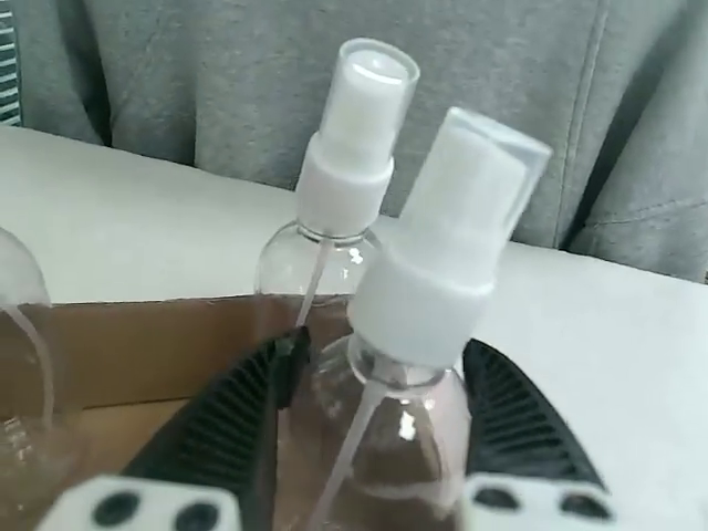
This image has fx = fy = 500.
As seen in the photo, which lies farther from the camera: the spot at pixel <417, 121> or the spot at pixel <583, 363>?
I think the spot at pixel <417, 121>.
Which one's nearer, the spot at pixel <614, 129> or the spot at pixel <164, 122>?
The spot at pixel <614, 129> is nearer.
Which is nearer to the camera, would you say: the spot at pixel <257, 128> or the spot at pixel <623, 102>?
The spot at pixel <623, 102>, it seems.
